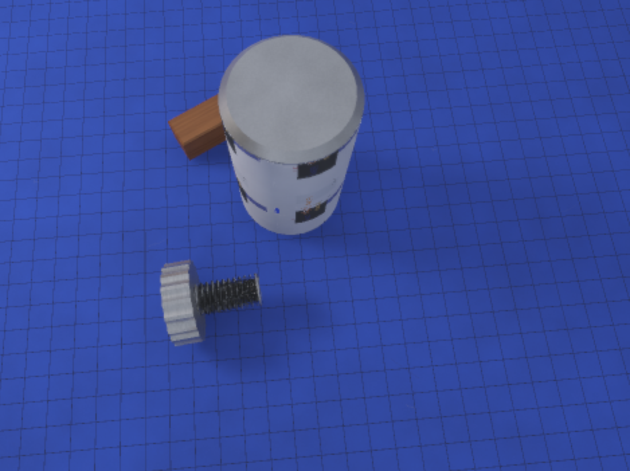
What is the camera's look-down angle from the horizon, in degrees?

74

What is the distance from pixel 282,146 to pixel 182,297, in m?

0.107

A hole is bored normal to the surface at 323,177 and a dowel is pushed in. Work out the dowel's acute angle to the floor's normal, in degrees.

90

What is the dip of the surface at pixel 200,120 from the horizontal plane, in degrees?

0

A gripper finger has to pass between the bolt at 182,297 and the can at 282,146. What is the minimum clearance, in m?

0.032

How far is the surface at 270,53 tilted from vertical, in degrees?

90

